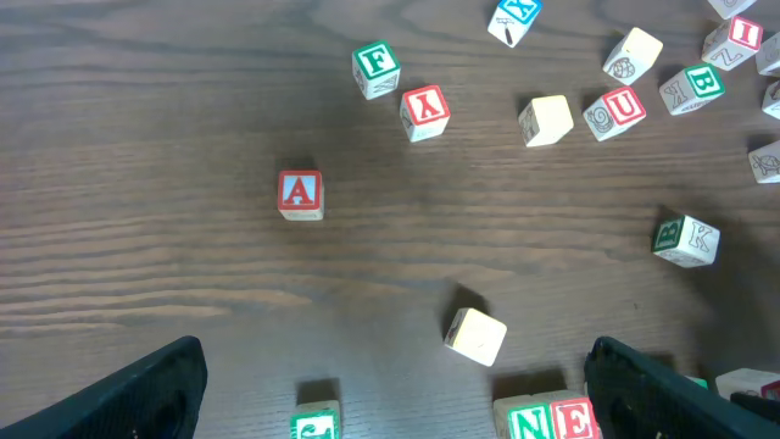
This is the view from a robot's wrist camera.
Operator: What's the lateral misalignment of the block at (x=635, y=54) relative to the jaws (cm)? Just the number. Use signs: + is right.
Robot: +21.1
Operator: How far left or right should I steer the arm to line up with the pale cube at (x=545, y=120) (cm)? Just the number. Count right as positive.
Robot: +12.3
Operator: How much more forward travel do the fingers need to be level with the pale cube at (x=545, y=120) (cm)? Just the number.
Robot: 24.9
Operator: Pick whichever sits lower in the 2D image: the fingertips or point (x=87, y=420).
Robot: point (x=87, y=420)
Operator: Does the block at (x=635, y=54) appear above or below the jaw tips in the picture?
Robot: above
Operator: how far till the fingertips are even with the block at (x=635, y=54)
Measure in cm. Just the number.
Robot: 29.9
